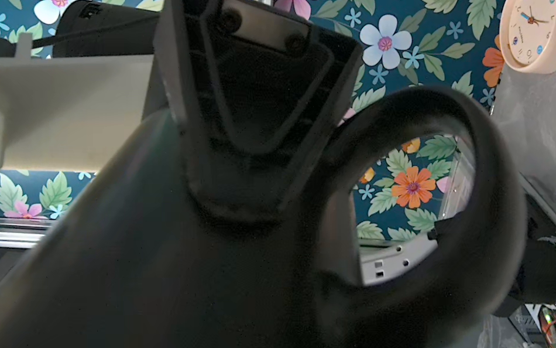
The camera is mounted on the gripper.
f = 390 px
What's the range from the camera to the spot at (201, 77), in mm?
about 112mm

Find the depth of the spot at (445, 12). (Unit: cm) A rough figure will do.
about 59cm

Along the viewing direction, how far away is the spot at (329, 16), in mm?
about 609mm

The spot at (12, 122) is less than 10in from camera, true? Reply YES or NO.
YES

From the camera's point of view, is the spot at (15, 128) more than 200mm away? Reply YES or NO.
NO

